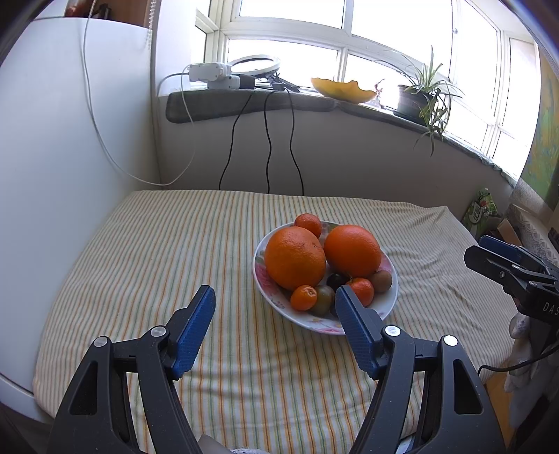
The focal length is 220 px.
The range offset of the yellow scalloped bowl located at [344, 90] beyond the floral plate located at [388, 304] is 22.2 cm.
Measured in 3D, the distance from the striped cloth located at [157, 251] to the floral plate located at [388, 304] is 30.9 cm.
The straight-line distance between the yellow scalloped bowl located at [344, 90] and the curved grey windowsill located at [227, 101] is 28.7 cm.
Between the brown kiwi located at [382, 280] and the white power strip located at [210, 73], the one lying at greater depth is the white power strip.
From the viewpoint of this photo, the potted spider plant located at [419, 98] is 40.5 cm away.
